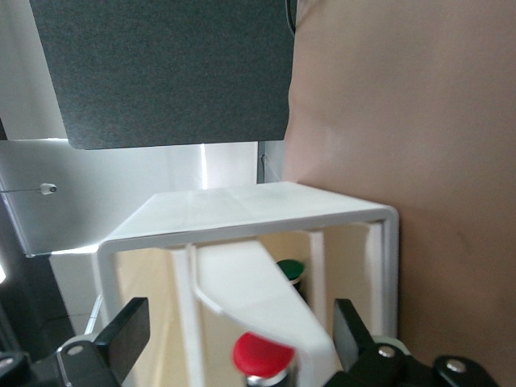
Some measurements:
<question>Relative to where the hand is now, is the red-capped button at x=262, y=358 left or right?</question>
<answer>right</answer>
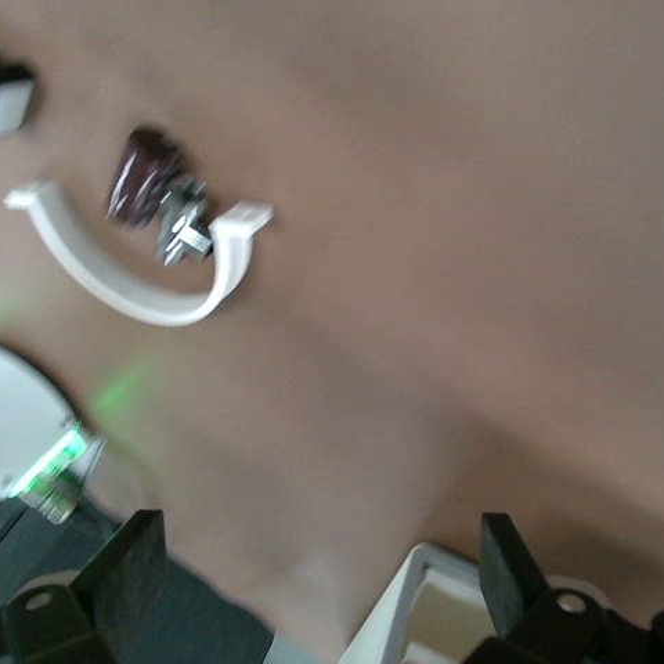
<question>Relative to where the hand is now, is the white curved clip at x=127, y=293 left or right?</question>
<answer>left</answer>
